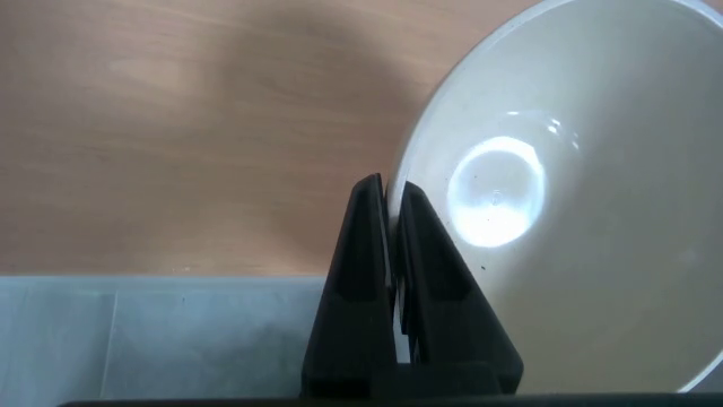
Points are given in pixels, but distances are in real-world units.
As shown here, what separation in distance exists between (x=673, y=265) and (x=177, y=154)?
0.743 ft

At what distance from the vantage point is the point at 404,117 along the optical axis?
0.748 feet

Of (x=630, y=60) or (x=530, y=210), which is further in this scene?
(x=530, y=210)

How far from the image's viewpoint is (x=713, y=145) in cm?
14.4

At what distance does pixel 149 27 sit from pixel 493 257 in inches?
8.16

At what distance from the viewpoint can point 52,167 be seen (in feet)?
0.489

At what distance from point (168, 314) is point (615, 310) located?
0.894 metres

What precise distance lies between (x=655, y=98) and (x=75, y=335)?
0.812 meters

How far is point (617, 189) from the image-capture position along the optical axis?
0.169 meters

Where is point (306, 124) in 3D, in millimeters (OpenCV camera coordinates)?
(-29, -45, 200)

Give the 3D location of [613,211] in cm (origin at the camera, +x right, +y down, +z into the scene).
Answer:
(11.9, 0.2, 17.0)

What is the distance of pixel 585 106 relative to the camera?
0.159 meters

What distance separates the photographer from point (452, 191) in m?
0.169

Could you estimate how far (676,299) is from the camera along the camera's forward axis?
15.2 cm

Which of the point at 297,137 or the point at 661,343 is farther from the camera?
the point at 297,137

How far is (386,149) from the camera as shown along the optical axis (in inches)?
8.45

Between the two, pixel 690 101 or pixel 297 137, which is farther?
pixel 297 137

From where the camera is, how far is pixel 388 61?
0.238 metres

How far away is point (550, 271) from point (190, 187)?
0.175 meters

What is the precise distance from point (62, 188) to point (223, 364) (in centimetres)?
82.0

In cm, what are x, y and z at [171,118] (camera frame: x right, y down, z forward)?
(-9.0, -4.3, 17.4)
